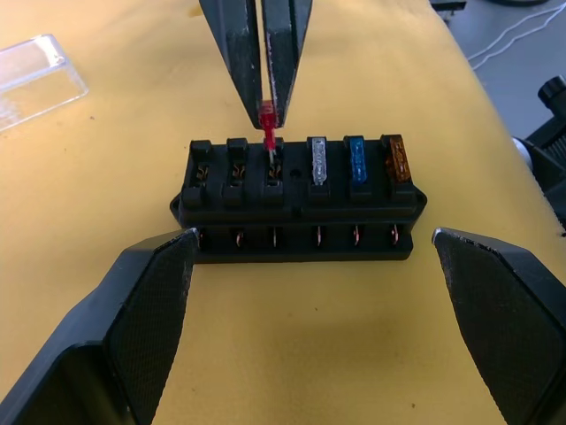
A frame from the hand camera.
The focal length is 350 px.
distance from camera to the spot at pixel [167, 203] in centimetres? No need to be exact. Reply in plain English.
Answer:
That's 16 cm.
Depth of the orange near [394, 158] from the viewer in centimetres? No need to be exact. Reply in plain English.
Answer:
It's 13 cm away.
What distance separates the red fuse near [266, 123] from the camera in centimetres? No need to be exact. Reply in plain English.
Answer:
About 12 cm.
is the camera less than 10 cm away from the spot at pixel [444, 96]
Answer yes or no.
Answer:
no
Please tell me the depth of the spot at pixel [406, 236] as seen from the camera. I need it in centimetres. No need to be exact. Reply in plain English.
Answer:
Looks like 14 cm.
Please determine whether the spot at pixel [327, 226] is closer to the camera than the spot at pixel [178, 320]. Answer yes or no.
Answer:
no
